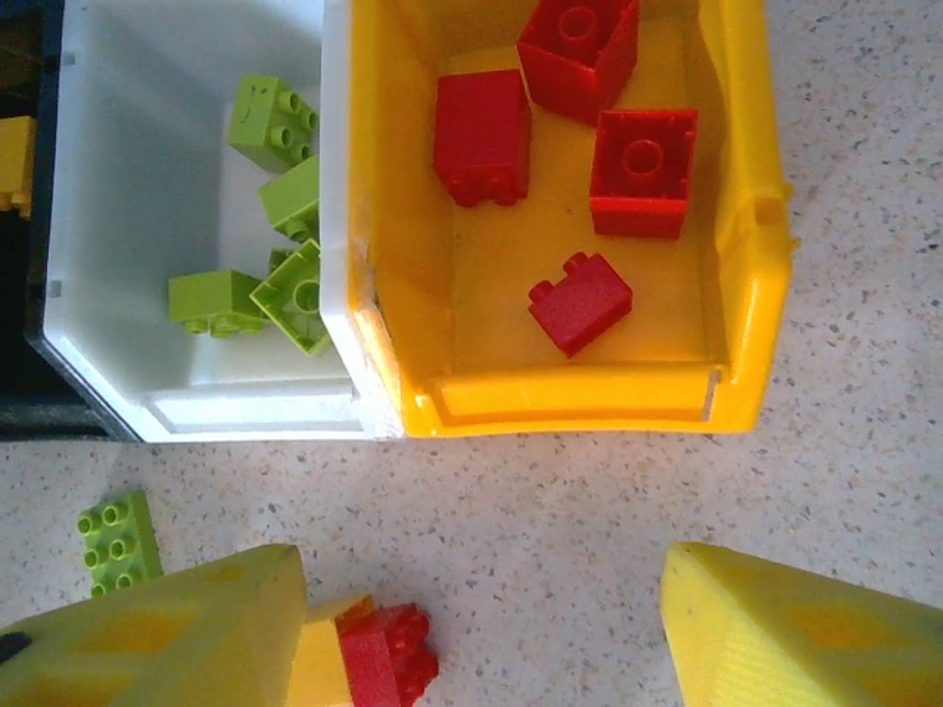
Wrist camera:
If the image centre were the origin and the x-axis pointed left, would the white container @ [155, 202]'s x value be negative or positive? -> positive
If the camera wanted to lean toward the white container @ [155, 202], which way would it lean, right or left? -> left
